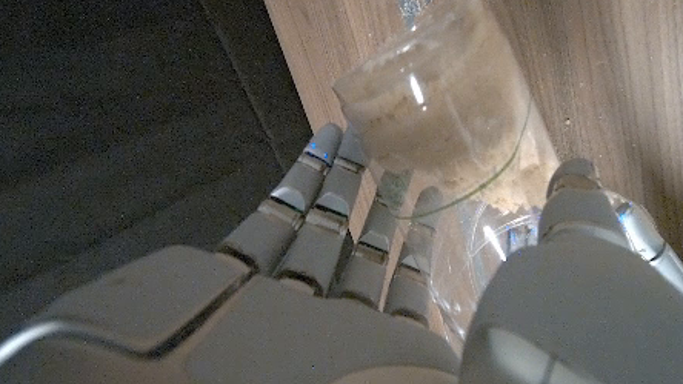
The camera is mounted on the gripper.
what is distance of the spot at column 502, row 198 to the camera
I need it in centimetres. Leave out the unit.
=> 10.2
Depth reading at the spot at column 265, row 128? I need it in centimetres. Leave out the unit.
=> 57.4
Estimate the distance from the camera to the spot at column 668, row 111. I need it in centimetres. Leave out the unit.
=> 24.0
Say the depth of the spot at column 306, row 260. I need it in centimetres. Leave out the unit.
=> 10.2
